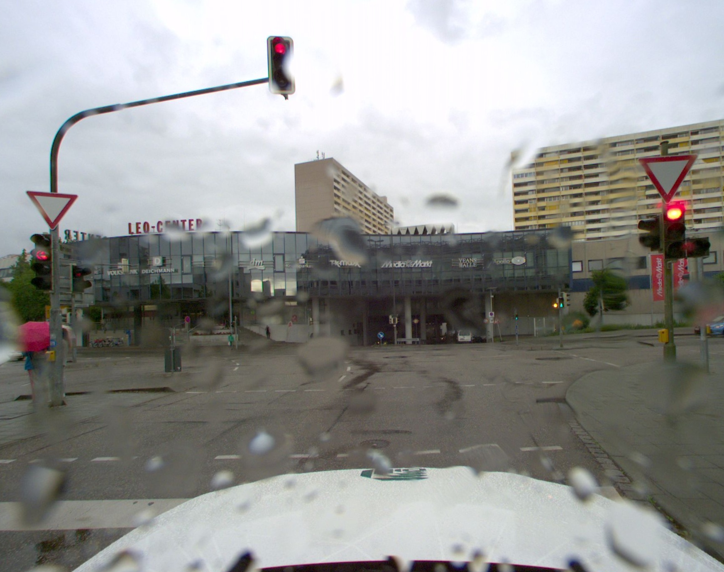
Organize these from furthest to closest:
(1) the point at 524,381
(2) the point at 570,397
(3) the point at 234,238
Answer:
(3) the point at 234,238 > (1) the point at 524,381 > (2) the point at 570,397

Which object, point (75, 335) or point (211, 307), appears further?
point (211, 307)

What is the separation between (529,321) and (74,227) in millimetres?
52070

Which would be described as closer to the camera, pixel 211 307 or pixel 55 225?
pixel 55 225

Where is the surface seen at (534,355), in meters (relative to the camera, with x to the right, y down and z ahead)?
(7.53, 2.96, 16.87)

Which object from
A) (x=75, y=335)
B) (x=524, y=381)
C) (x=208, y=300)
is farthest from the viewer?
(x=208, y=300)

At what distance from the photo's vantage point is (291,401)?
795 cm

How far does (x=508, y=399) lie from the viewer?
7236 millimetres

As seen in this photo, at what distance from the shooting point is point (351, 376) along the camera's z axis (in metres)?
11.9

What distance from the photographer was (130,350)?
137 feet

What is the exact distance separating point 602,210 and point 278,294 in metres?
39.9

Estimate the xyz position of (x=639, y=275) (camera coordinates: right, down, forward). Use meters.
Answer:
(34.31, -1.26, 47.61)

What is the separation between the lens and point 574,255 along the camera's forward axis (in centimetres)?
5060

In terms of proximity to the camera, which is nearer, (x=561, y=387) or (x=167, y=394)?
(x=561, y=387)

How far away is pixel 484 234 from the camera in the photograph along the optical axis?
155ft

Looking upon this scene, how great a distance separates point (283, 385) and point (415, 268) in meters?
38.2

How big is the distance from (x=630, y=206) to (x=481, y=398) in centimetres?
412

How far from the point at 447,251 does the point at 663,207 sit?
41952 millimetres

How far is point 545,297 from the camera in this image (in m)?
51.5

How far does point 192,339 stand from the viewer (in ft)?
143

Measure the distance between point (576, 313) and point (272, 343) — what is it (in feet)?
113

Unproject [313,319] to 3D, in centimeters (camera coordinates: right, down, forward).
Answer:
(-552, 393, 4784)

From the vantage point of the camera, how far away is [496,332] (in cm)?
5363
